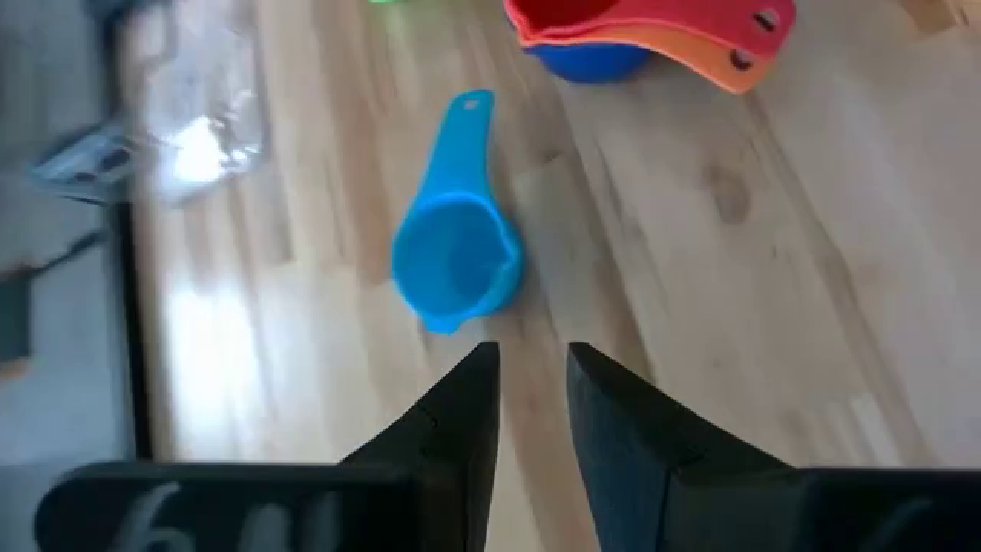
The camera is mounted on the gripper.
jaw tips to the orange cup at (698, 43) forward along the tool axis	6in
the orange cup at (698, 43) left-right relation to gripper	Right
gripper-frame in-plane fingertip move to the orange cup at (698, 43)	3in to the right, 3in up
